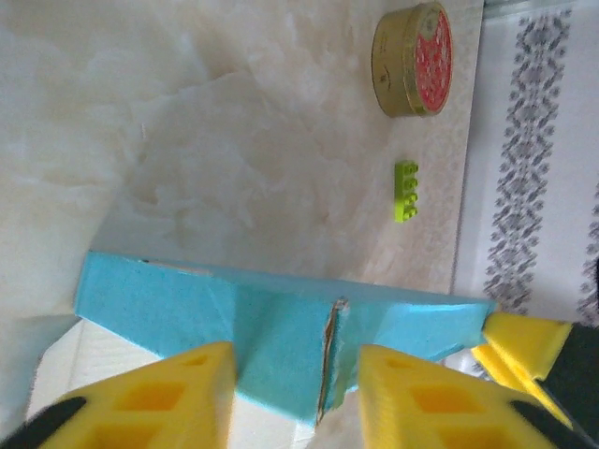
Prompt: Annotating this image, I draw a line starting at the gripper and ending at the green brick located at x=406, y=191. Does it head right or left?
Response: right

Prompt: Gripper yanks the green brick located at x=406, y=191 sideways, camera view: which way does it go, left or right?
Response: left

